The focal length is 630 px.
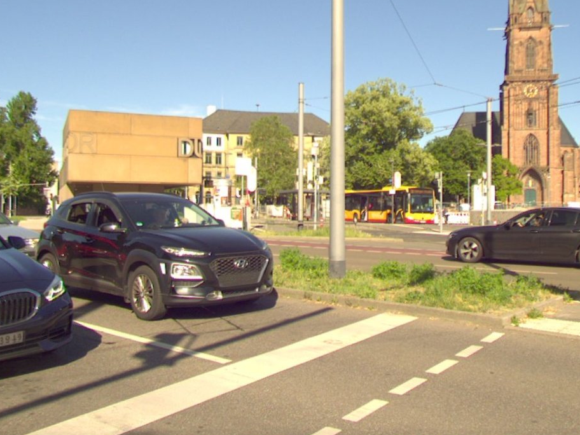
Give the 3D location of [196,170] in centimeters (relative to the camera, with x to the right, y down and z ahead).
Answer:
(-679, -334, 4575)

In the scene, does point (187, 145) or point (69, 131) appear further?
point (187, 145)

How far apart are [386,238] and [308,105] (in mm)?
7595

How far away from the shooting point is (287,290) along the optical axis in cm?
943

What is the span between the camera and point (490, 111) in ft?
114

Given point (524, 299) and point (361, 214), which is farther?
point (361, 214)

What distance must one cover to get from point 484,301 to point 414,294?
3.25ft

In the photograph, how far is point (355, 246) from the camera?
23.0 metres

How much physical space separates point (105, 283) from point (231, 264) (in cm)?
181

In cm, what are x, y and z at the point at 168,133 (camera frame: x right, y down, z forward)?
(-863, -575, 4497)

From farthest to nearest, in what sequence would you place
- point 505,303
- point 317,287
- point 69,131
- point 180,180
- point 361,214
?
point 361,214 → point 180,180 → point 69,131 → point 317,287 → point 505,303

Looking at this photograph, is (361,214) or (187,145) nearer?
(187,145)

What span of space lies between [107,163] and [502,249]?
33216 millimetres

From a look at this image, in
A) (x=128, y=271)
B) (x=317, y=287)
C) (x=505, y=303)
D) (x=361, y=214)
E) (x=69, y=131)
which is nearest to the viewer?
(x=128, y=271)

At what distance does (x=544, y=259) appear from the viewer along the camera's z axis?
15270 mm

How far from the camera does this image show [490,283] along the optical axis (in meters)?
9.04

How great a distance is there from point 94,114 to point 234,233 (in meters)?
37.6

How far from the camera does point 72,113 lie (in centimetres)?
4263

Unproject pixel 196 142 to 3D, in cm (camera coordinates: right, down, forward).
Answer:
(-677, -527, 4574)

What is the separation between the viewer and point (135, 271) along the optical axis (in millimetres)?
7962

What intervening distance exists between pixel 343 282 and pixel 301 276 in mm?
905

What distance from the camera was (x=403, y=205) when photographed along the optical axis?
49.2 meters

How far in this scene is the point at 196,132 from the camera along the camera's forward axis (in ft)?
150
